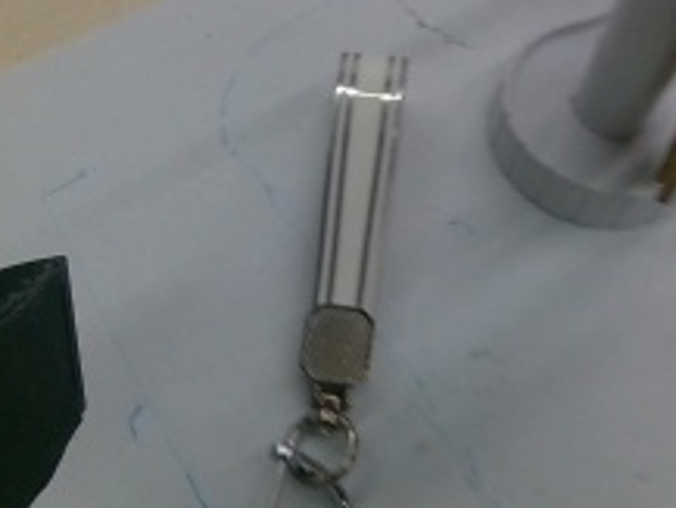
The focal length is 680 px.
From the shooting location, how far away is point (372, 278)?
16.4cm

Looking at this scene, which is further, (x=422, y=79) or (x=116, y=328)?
(x=422, y=79)

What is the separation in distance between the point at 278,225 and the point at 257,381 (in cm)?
4.2

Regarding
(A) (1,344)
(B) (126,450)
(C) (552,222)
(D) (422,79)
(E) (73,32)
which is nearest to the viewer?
(A) (1,344)

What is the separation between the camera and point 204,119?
19.5 centimetres

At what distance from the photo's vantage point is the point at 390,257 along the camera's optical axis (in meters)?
0.176

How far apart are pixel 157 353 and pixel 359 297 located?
0.052 metres

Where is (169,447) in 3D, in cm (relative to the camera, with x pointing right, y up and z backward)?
(-3.9, -4.5, -15.7)

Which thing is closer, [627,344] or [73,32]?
[627,344]

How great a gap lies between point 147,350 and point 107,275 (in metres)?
0.024

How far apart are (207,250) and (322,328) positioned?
0.041 m

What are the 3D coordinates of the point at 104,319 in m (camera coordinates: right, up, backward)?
(-0.059, -0.016, -0.170)

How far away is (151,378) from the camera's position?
0.164m

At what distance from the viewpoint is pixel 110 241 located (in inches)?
7.05

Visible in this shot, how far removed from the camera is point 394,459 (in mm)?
155

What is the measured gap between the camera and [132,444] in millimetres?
157

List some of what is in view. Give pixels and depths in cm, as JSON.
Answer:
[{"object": "flat silvery strap", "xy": [359, 197], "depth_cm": 16.8}, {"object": "white post", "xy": [674, 7], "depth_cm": 13.6}]

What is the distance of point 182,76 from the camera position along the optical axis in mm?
202
